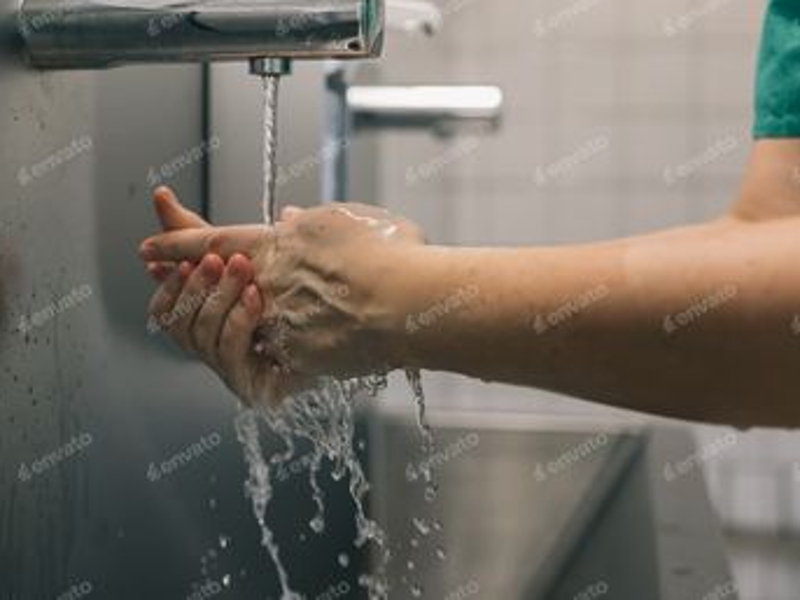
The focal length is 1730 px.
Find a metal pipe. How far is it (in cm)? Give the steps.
Pixel: (201, 17)
Edge pixels: (19, 22), (383, 12)
Apparent size = √((383 - 19)² + (22 - 12)²) = 364 px
Real size ≈ 20.7 cm
Distance from the camera = focal length · real size / apparent size = 1730 · 20.7 / 364 = 98.4 cm
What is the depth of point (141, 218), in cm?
119.1
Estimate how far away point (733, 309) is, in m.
0.985
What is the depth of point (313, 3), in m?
0.956
